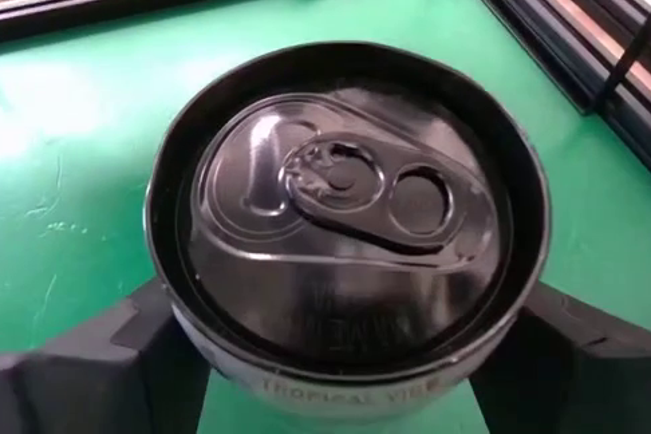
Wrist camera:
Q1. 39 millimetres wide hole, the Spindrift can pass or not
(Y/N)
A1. N

